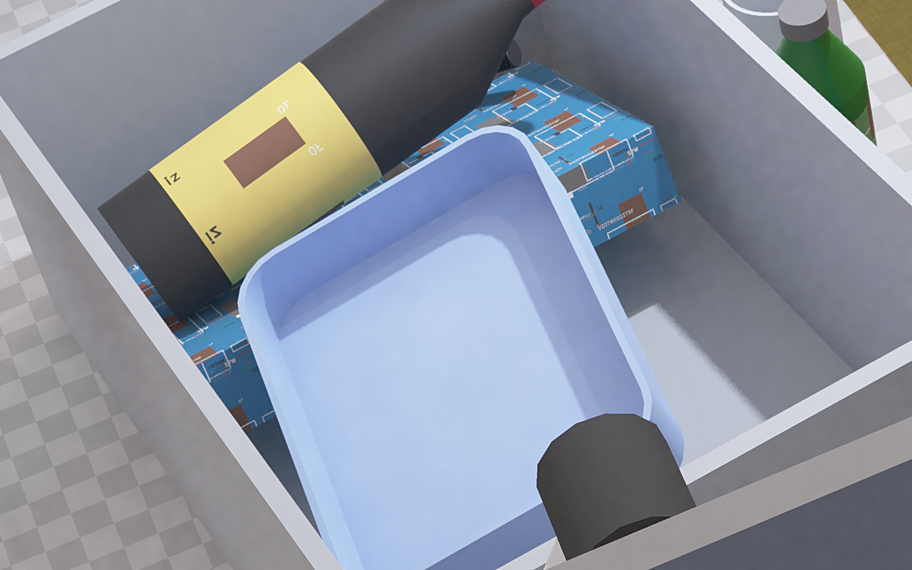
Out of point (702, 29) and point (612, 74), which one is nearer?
point (702, 29)

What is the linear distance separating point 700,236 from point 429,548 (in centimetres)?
38.2

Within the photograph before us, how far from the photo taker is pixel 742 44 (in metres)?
1.885

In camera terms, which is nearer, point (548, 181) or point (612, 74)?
point (548, 181)

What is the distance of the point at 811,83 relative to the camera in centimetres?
196.3

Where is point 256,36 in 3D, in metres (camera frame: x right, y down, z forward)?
(-0.132, -0.164, 2.111)

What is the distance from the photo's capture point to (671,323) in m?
2.042

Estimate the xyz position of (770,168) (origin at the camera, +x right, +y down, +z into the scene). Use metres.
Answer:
(0.190, -0.071, 1.939)

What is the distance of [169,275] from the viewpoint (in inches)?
76.77

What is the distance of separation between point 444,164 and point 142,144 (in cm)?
29.2

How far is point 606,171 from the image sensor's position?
2.001 metres

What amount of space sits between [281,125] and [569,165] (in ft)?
0.603

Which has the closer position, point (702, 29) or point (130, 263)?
point (702, 29)

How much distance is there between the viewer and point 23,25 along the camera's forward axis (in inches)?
95.20

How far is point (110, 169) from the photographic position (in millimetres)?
2114

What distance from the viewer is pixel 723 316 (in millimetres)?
2036

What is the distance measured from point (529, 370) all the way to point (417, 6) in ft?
0.867

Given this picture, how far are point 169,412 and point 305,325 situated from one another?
10.4 centimetres

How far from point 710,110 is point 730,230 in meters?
0.108

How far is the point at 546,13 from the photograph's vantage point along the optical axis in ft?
7.238

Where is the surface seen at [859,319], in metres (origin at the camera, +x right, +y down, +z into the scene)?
(0.242, 0.021, 1.923)
